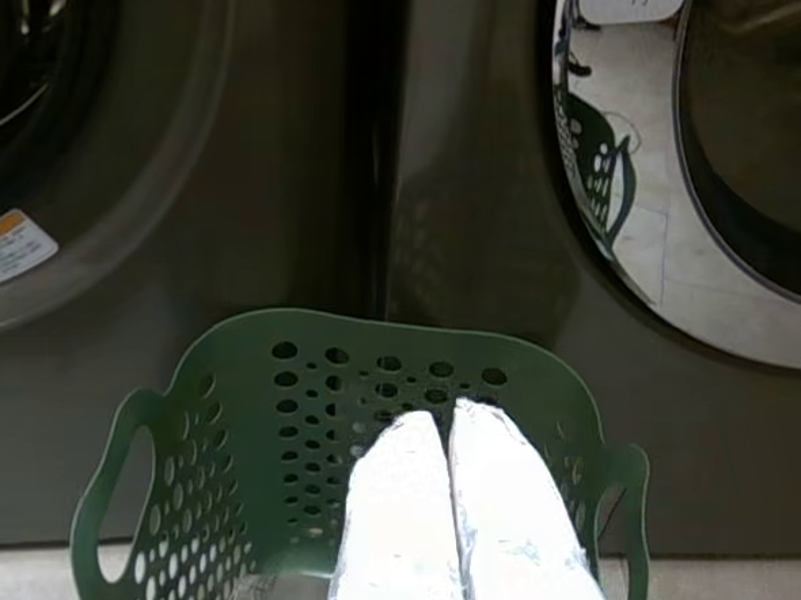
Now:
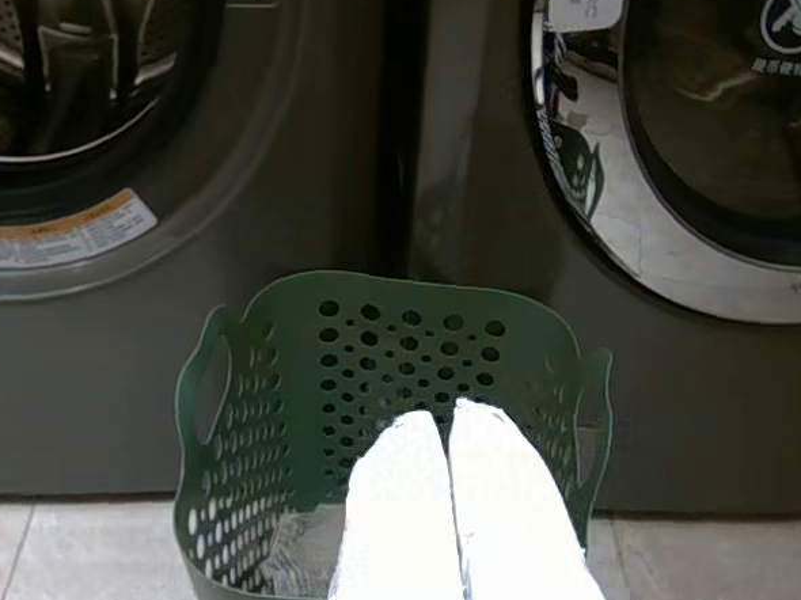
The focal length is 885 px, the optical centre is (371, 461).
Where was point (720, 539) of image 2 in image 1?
[747, 583]
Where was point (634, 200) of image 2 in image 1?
[673, 227]
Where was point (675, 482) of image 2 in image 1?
[699, 525]
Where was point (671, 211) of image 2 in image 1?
[720, 242]
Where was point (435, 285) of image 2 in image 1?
[418, 328]
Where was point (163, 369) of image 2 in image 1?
[84, 417]
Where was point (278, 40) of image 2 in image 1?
[200, 20]
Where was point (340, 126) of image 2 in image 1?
[290, 133]
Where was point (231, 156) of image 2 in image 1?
[148, 170]
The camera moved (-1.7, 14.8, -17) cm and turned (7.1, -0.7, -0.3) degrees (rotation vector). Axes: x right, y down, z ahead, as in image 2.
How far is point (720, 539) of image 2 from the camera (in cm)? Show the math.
In image 1: (747, 583)
Lens distortion: small
Corrected for the turn = (747, 583) rotated by (-7.1, 0.7, 0.3) degrees = (769, 700)
Disparity in y = 700 − 539 = 161 px
Pixels from centre = 700 − 461 = 239 px
Depth = (focal length × move down − pixels from centre × move ahead) ÷ disparity = (885 × 14.8 − 239 × (-17)) ÷ 161 = (13098 − (-4063)) ÷ 161 = 17161 ÷ 161 = 106.6 cm
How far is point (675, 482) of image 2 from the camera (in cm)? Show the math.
In image 1: (699, 525)
Lens distortion: small
Corrected for the turn = (699, 525) rotated by (-7.1, 0.7, 0.3) degrees = (716, 639)
Disparity in y = 639 − 482 = 157 px
Pixels from centre = 639 − 461 = 178 px
Depth = (focal length × move down − pixels from centre × move ahead) ÷ disparity = (885 × 14.8 − 178 × (-17)) ÷ 157 = (13098 − (-3026)) ÷ 157 = 16124 ÷ 157 = 102.7 cm
